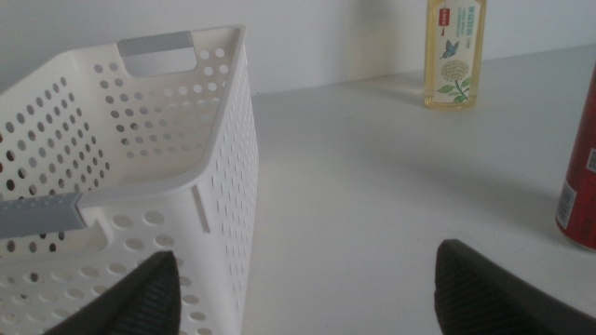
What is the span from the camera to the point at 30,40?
0.54 m

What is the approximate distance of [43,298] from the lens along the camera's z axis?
22.6 cm

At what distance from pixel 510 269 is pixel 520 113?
24.3 cm

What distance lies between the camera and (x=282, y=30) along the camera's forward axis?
1.880 feet

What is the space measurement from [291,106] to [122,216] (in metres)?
0.39

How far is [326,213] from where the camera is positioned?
1.211 ft

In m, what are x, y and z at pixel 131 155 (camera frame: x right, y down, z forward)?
(-0.179, -0.012, 0.458)

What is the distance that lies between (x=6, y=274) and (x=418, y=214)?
284 mm

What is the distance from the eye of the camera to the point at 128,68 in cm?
44.1

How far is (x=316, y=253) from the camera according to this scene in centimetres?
32.9

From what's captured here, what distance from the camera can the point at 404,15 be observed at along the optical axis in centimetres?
57.2

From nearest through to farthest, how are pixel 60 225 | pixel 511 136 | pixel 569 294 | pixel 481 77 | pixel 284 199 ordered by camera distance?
1. pixel 60 225
2. pixel 569 294
3. pixel 284 199
4. pixel 511 136
5. pixel 481 77

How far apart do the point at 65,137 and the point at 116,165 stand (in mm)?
79

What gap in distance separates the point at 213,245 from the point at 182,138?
251 mm

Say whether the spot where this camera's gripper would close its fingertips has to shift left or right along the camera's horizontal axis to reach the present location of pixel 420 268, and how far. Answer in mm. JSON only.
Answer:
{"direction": "right", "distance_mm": 84}

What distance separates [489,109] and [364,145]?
0.16 metres

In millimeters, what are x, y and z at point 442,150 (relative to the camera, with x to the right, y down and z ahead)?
(148, -17, 431)

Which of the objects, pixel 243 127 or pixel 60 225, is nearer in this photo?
pixel 60 225

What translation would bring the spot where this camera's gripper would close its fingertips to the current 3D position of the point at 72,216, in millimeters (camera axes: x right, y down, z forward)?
(-107, -9, 74)

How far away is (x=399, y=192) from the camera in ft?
1.25

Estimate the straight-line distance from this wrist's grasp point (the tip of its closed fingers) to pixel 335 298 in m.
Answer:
0.18

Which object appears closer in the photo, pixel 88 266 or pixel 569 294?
pixel 88 266

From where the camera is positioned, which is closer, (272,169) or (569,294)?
(569,294)

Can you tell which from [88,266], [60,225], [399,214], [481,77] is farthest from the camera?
[481,77]

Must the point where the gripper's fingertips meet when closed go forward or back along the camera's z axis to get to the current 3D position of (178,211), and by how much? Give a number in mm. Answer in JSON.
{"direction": "forward", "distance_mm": 79}

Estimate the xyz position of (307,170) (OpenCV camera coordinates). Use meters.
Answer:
(0.010, 0.004, 0.430)

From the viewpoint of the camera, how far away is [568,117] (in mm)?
449
